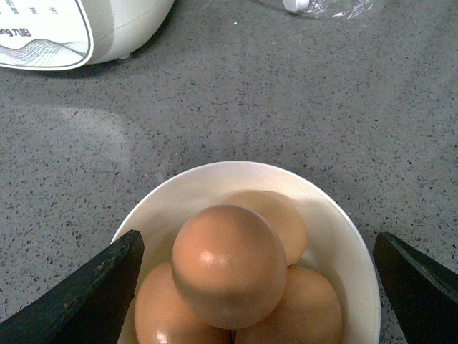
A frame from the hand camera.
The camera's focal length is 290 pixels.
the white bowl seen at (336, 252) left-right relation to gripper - Right
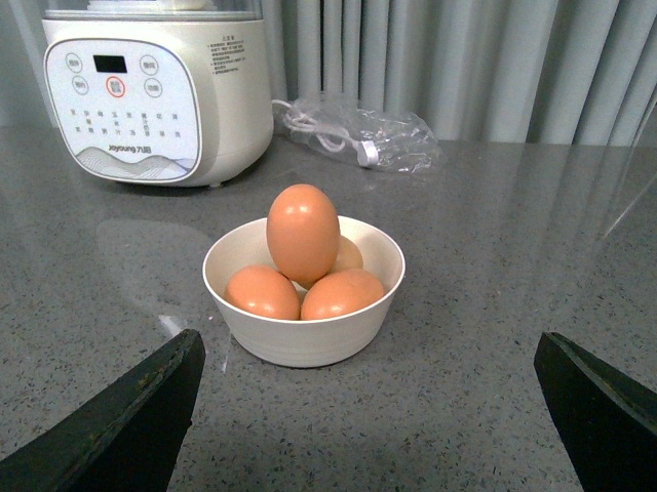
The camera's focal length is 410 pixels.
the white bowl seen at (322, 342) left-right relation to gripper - Left
